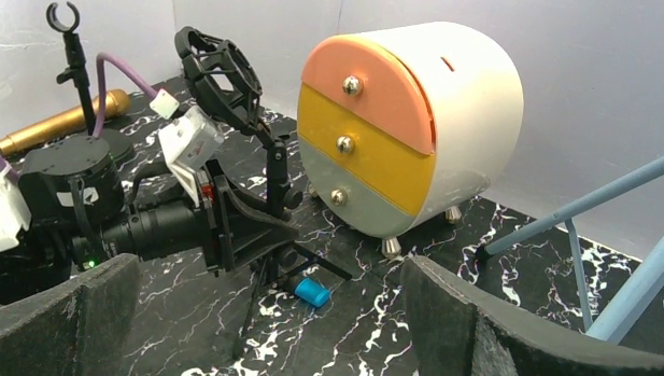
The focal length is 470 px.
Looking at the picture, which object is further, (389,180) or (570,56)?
(570,56)

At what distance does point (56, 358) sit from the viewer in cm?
9.2

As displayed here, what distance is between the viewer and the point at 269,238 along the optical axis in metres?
0.46

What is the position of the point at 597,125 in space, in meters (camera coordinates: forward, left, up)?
(0.644, -0.347, 0.081)

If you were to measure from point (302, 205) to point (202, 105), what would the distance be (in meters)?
0.33

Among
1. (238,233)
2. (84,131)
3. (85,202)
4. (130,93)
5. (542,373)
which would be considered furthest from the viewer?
(130,93)

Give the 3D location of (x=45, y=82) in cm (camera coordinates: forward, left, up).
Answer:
(79.6, 51.0, 18.8)

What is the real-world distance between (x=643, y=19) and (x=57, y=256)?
0.67 meters

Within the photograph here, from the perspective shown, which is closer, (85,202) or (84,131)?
(85,202)

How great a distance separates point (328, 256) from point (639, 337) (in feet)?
1.20

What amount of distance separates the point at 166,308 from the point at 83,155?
0.22 m

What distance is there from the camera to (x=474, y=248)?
0.64 metres

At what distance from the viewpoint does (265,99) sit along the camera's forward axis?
94.7 cm

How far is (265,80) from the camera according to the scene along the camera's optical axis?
0.93 m

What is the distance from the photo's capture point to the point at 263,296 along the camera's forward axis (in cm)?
53.0

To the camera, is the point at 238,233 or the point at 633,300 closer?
the point at 633,300

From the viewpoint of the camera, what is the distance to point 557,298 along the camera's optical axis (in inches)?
22.81

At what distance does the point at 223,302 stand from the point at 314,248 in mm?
144

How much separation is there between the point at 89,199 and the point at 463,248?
471 millimetres

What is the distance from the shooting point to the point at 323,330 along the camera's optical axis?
1.641 ft

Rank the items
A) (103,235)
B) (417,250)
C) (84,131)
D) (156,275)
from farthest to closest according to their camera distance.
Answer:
1. (84,131)
2. (417,250)
3. (156,275)
4. (103,235)

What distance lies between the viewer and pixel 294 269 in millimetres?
557

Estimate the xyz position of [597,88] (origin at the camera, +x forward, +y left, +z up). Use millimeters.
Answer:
(628, -337, 125)
